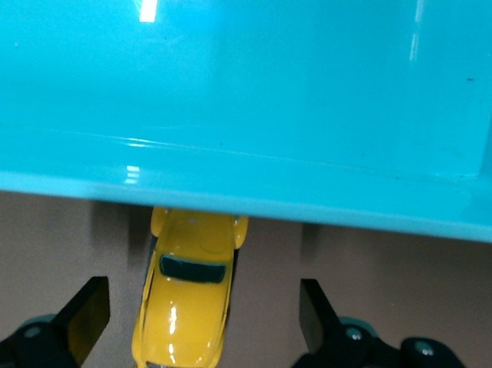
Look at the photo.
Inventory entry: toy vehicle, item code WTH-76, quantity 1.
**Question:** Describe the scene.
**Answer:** A yellow toy car sits on a grey-brown surface, with its front partly hidden under the edge of a large, glossy blue object. Two black gripper fingers are visible at the bottom of the view, one on each side of the car.

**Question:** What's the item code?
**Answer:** The item code is WTH-76.

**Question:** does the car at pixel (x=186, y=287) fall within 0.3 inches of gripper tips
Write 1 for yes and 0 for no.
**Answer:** 0

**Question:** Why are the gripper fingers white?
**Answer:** The gripper fingers aren't white; they are black.

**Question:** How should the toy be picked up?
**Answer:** Grip it gently by its sides, taking care not to bump the blue object overhanging one end.

